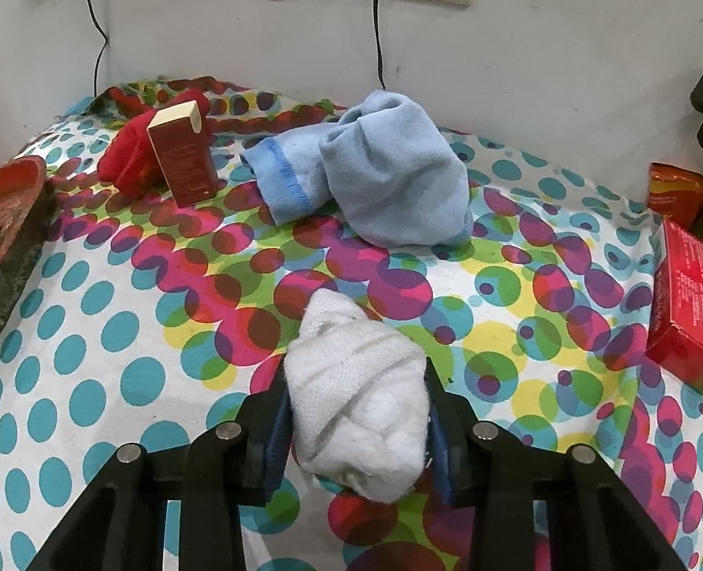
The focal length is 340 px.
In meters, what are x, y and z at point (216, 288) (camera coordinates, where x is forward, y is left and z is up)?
(0.161, 0.067, -0.002)

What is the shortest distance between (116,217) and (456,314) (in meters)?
0.231

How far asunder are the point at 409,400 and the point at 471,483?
0.030 m

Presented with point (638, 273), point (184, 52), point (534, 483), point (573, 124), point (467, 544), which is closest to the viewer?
point (534, 483)

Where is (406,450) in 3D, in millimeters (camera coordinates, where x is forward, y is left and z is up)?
(78, -14, -42)

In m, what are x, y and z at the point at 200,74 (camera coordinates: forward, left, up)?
(0.285, 0.161, 0.222)

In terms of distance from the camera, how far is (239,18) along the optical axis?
22.8 centimetres

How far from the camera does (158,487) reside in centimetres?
6.2

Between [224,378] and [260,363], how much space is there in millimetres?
17

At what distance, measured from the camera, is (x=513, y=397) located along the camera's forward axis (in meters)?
0.125

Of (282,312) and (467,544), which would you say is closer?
(467,544)

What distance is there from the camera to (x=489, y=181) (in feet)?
0.720

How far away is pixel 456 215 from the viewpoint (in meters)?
0.156

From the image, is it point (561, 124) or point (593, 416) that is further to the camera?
point (561, 124)

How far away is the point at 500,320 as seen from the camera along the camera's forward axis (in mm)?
148

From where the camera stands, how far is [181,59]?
0.274m

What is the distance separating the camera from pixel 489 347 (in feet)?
0.459

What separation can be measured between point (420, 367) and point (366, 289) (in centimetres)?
6.7

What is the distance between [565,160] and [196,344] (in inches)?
11.63

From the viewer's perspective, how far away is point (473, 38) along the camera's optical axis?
0.629 ft

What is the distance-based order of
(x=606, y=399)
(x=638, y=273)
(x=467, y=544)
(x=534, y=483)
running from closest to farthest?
(x=534, y=483) → (x=467, y=544) → (x=606, y=399) → (x=638, y=273)

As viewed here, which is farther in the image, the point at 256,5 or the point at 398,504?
the point at 256,5

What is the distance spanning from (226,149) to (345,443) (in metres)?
0.246
